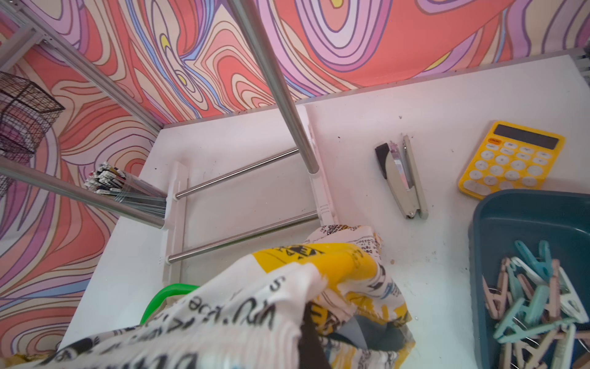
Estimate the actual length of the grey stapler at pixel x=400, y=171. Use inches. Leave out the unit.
5.8
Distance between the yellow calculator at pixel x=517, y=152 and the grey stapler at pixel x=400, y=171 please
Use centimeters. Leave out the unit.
17.6
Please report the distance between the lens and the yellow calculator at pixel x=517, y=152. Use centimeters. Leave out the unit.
34.2
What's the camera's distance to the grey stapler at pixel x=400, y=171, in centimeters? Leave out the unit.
38.7
